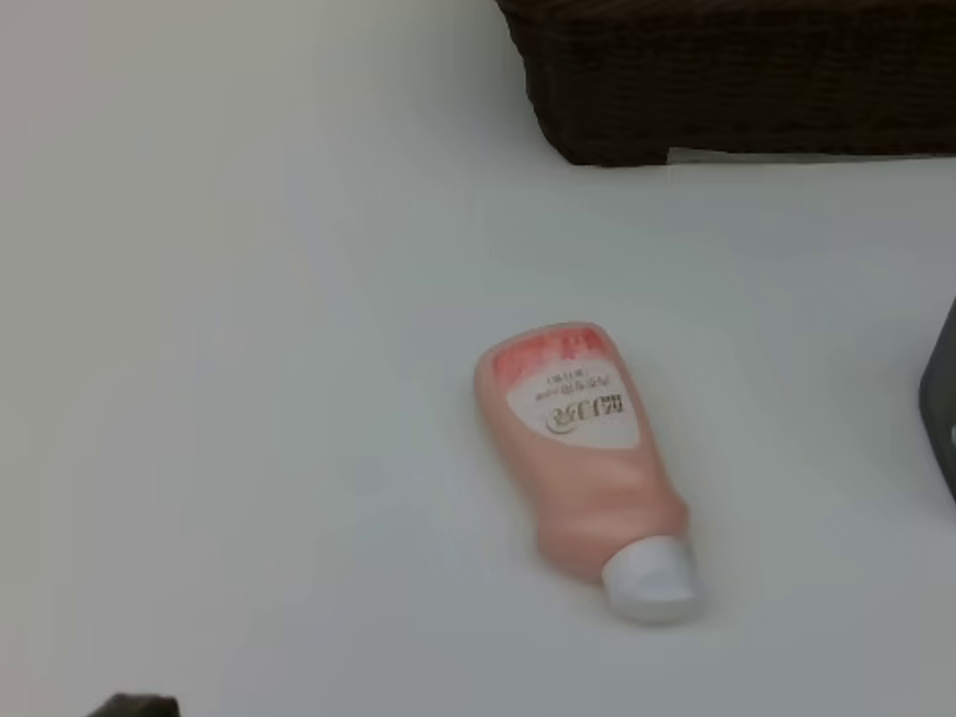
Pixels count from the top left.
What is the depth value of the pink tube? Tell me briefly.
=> Looks like 40.0 centimeters.
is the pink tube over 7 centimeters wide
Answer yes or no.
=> No.
